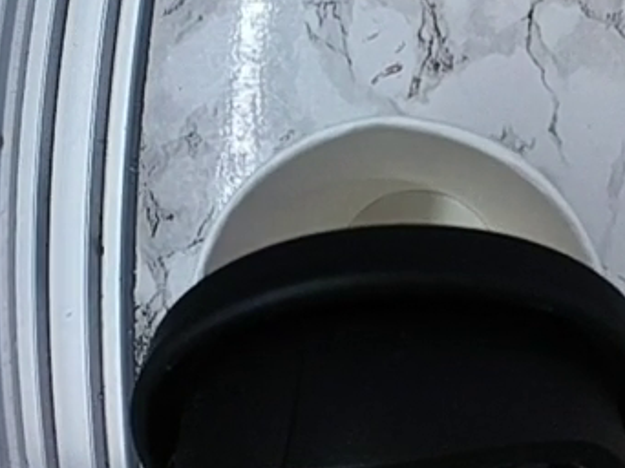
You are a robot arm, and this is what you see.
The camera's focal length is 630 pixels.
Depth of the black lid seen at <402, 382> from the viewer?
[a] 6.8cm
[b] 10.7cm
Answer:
[a]
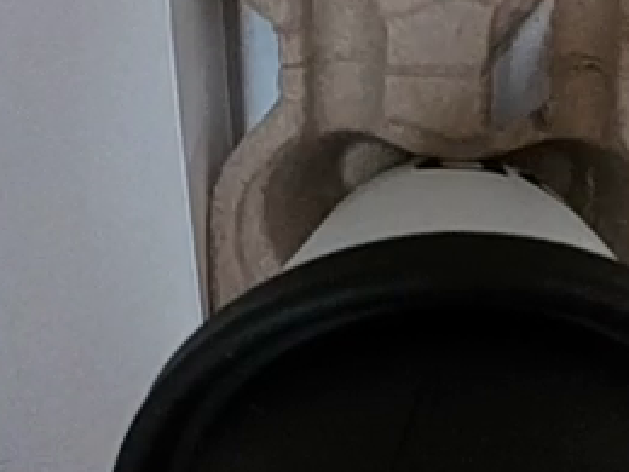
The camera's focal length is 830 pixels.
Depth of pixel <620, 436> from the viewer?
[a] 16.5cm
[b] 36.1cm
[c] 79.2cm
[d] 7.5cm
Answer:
[d]
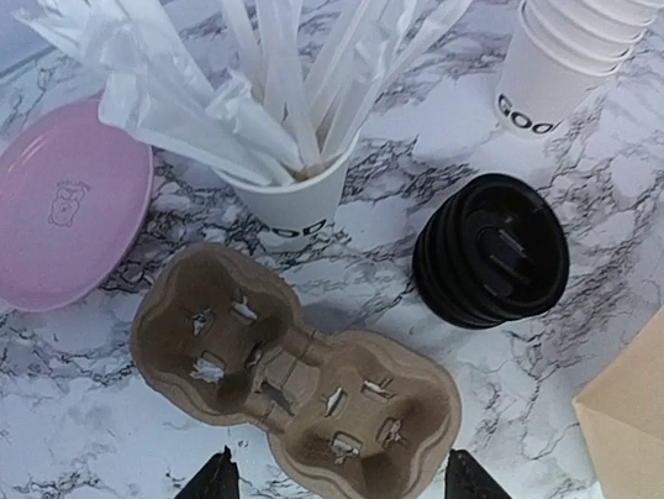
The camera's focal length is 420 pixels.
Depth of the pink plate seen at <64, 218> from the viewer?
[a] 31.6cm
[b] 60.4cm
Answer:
[a]
